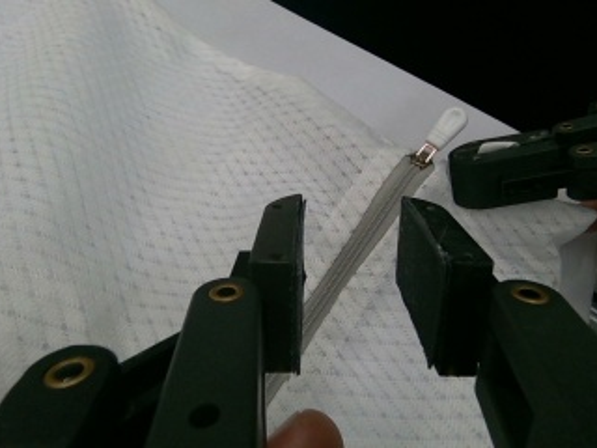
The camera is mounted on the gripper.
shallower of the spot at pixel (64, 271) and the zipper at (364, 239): spot at pixel (64, 271)
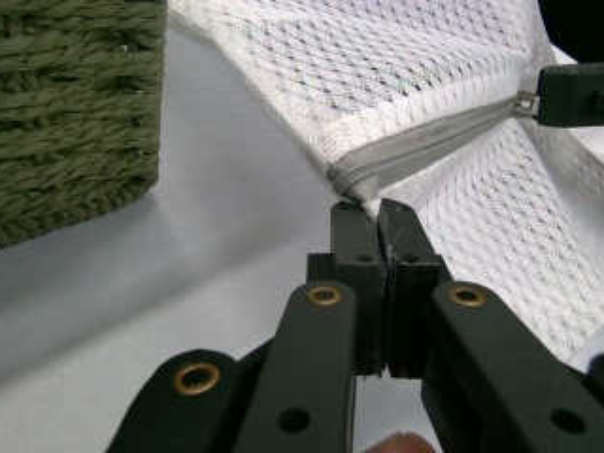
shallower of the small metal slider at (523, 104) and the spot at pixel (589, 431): spot at pixel (589, 431)
